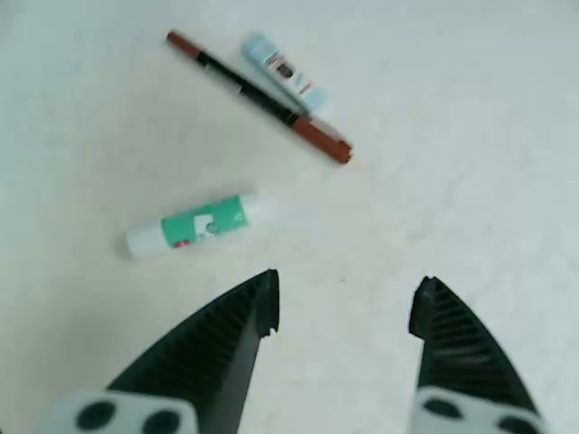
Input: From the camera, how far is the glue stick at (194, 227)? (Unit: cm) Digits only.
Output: 25
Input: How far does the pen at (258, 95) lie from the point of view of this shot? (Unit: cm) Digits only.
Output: 27
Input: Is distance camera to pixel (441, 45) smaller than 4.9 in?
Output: no
